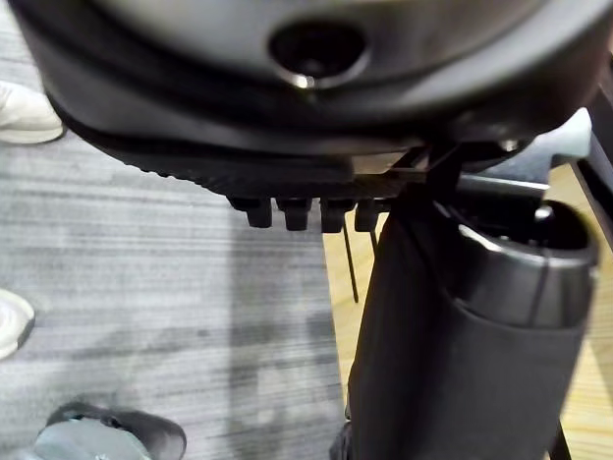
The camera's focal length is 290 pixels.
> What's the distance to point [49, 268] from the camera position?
Somewhere near 519 mm.
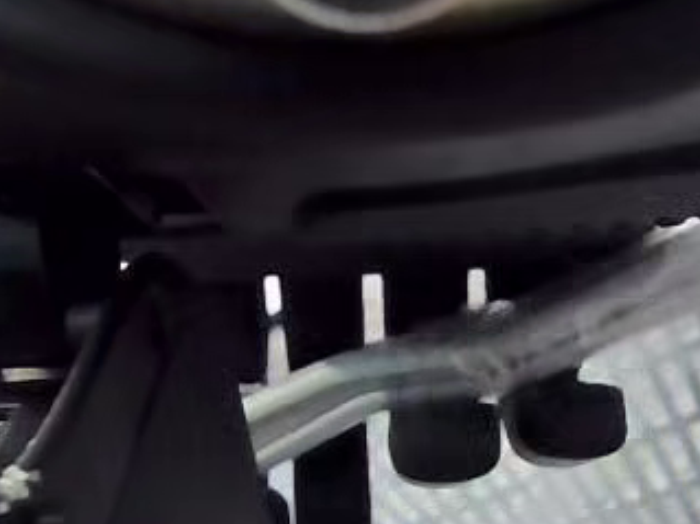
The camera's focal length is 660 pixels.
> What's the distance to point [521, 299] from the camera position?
Somewhere near 106 mm.
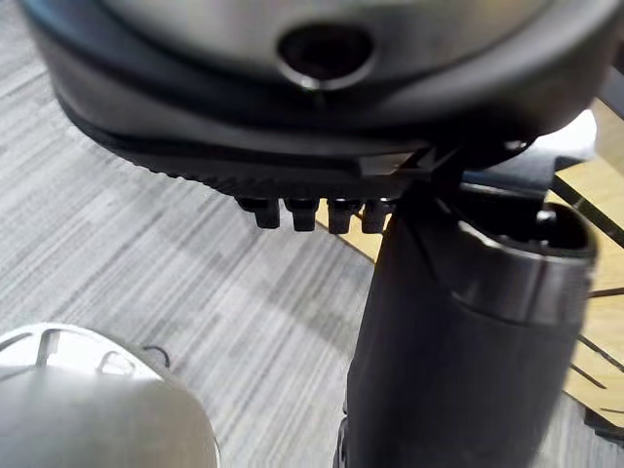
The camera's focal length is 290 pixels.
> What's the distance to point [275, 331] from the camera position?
Somewhere near 741 mm.
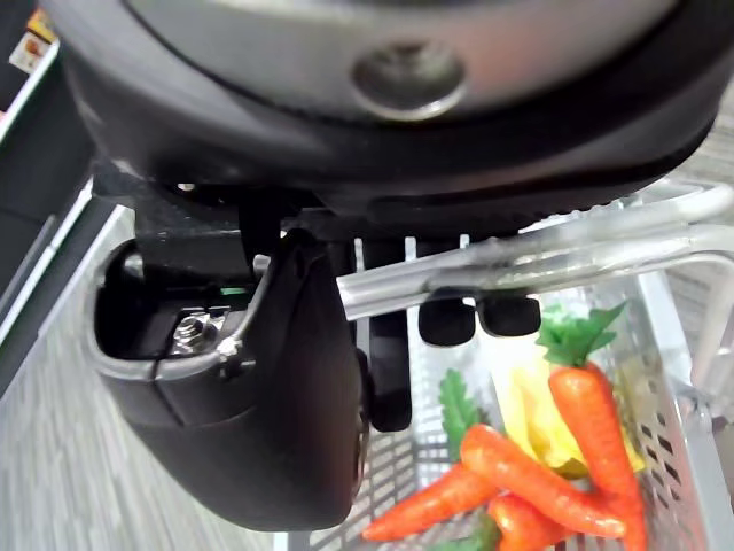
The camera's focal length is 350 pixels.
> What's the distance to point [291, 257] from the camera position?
Somewhere near 62 mm.
